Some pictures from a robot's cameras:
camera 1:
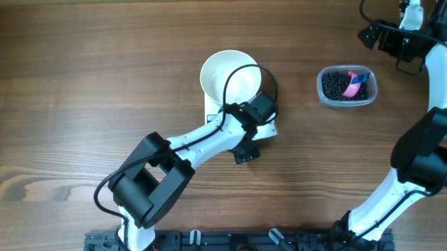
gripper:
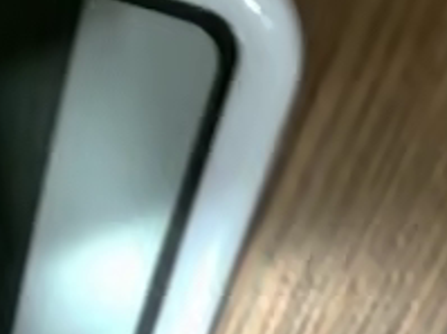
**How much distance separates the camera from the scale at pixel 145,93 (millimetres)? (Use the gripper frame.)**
Close to 78 mm.

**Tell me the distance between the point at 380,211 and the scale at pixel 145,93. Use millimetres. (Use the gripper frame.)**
roughly 36 mm

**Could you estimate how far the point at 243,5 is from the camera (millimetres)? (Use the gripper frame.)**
Around 74 mm.

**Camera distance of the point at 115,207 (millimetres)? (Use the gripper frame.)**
That's 84 mm.

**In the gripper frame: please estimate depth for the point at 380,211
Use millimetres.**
Somewhere near 95 mm.

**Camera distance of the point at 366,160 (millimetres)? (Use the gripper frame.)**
Maybe 93 mm.

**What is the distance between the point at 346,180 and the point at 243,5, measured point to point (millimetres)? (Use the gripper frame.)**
31 mm

